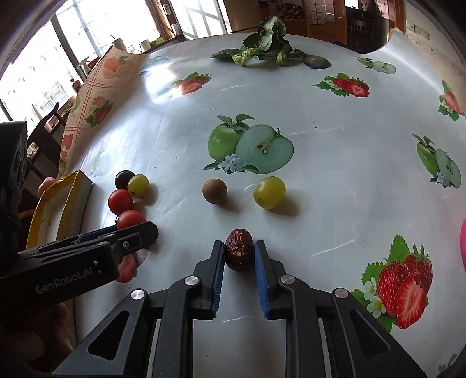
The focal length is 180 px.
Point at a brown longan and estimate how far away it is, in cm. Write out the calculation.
Position in the image: (215, 191)
Edges: (206, 182), (223, 200)
Size in the image = sqrt((223 - 206)**2 + (200 - 182)**2) = 25 px
True size ~ 2.1 cm
Depth = focal length * true size / size in the image = 180 * 2.1 / 25 = 15.1 cm
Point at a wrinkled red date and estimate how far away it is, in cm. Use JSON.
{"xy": [239, 249], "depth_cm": 11.4}
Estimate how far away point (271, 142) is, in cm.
17.4
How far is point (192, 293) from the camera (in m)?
0.072
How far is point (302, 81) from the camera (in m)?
0.208
